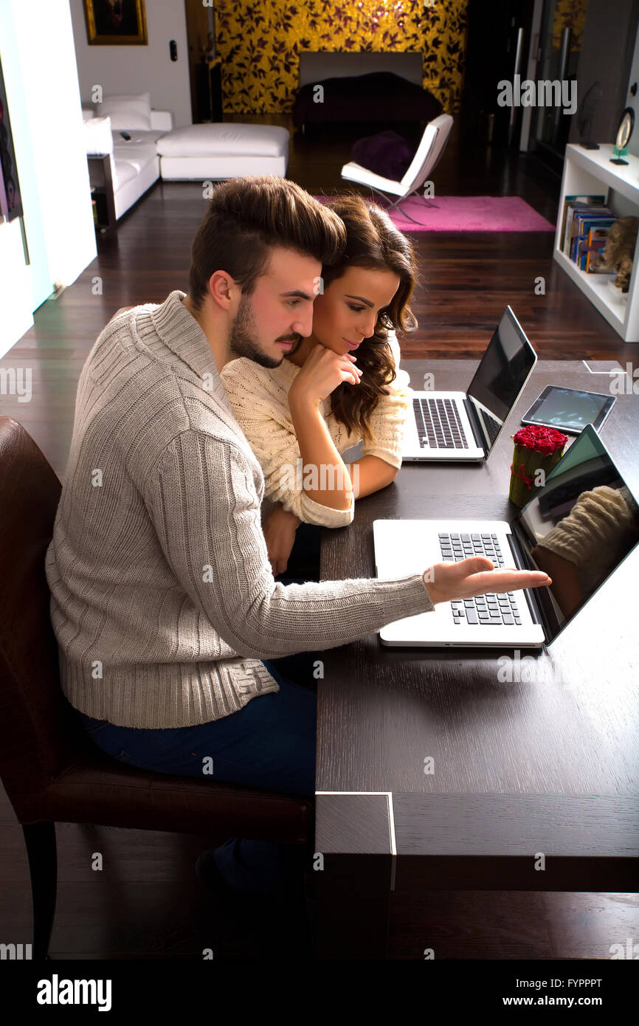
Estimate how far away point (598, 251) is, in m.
5.160
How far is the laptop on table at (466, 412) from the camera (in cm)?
183.7
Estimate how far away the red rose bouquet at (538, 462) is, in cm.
156.1
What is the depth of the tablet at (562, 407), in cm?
191.8
